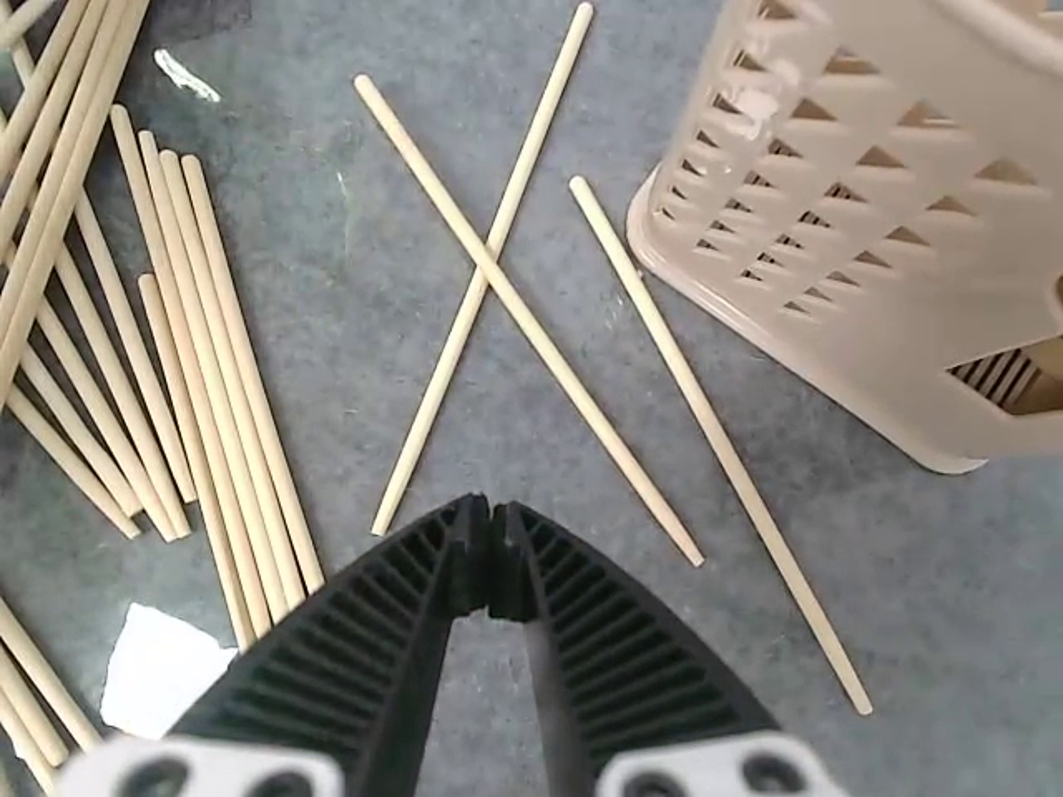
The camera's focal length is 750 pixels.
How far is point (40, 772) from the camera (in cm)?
22.6
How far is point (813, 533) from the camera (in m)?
0.24
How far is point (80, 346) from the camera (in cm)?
24.5
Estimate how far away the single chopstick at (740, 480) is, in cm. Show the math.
Actual size ≈ 19.8 cm
Endpoints: (574, 176), (868, 714)
Size in pixels = sqrt((868 - 574)^2 + (714 - 176)^2) = 613 px
Distance from the camera = focal length * actual size / size in pixels = 750 * 19.8 / 613 = 24.2 cm
